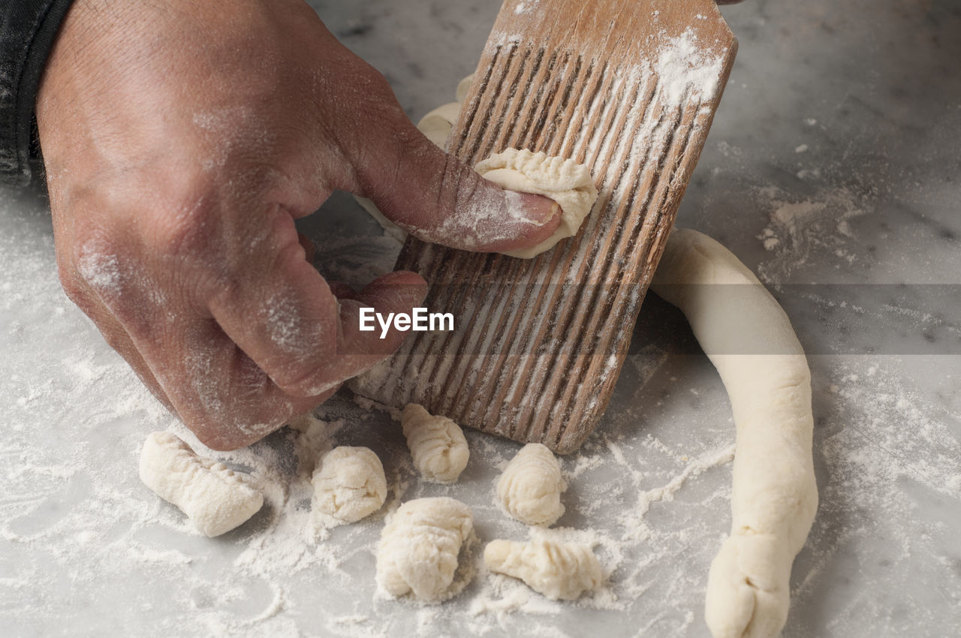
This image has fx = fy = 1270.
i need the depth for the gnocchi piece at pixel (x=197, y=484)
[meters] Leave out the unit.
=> 0.373
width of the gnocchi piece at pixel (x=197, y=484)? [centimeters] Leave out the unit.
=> 1.8
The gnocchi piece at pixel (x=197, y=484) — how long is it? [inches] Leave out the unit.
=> 1.5
